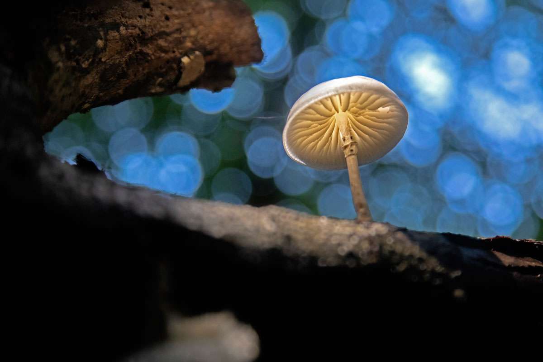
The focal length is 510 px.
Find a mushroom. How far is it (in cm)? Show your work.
Location: (345, 128)
Endpoints: (290, 157), (400, 100)
Apparent span = √((400 - 290)² + (157 - 100)²) = 124 px
True span ≈ 4.7 cm
Depth = focal length × true span / apparent span = 510 × 4.7 / 124 = 19.3 cm
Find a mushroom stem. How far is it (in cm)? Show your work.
Location: (353, 168)
Endpoints: (341, 111), (364, 220)
Apparent span = √((364 - 341)² + (220 - 111)²) = 111 px
True span ≈ 3.8 cm
Depth = focal length × true span / apparent span = 510 × 3.8 / 111 = 17.5 cm
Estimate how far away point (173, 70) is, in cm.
15.4
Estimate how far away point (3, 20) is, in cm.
10.6
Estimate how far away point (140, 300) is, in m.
0.095
